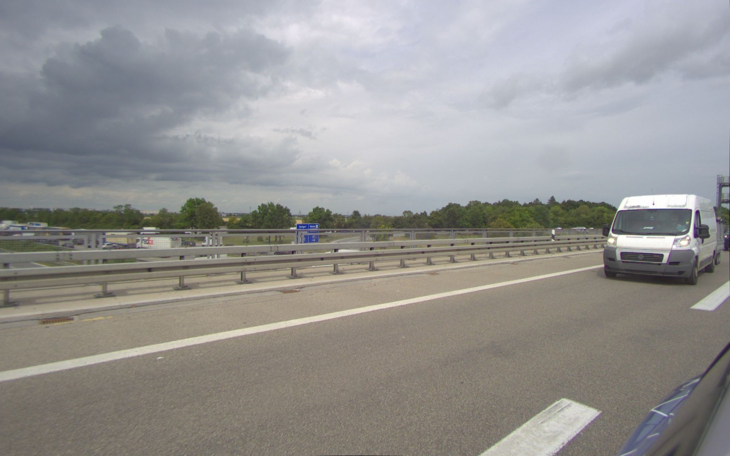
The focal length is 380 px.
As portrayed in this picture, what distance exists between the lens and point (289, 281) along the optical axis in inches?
352

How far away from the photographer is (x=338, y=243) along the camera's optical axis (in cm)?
1035

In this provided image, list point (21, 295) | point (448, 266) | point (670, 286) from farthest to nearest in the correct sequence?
point (448, 266)
point (670, 286)
point (21, 295)

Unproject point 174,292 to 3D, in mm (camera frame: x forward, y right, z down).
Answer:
(7425, -3656, 1302)

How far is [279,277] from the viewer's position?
936 cm

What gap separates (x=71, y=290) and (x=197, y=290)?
2236 millimetres

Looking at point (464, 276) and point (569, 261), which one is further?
point (569, 261)

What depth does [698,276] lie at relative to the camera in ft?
36.5

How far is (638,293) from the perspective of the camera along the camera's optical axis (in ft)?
26.7

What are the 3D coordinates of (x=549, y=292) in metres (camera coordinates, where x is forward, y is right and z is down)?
(8.27, 4.16, 1.45)

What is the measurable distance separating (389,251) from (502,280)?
3.23m

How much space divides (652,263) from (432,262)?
600cm

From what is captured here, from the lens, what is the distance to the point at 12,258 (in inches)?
241

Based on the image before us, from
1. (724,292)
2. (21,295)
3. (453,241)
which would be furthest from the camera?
(453,241)

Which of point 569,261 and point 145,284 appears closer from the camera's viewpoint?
point 145,284

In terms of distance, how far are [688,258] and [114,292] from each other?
42.9ft

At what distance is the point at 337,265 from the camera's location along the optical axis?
10410 millimetres

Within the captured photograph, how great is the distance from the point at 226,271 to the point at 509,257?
39.7 ft

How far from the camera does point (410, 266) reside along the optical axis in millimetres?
12051

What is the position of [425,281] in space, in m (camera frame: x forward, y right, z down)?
(9.76, 1.69, 1.44)

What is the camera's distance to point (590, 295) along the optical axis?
7902 mm

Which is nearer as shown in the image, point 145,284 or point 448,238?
point 145,284

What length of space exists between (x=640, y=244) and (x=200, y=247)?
1118 cm
